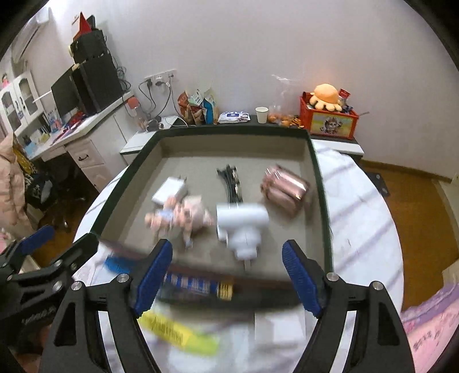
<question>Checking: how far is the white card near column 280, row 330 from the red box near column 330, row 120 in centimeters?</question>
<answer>99.4cm</answer>
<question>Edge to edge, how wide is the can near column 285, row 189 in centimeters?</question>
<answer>5.9cm</answer>
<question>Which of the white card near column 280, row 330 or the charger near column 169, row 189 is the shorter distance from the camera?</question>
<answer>the white card</answer>
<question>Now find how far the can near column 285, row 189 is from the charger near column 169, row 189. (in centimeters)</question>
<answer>16.3cm</answer>
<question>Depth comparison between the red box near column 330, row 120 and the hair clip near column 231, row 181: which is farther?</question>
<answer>the red box</answer>
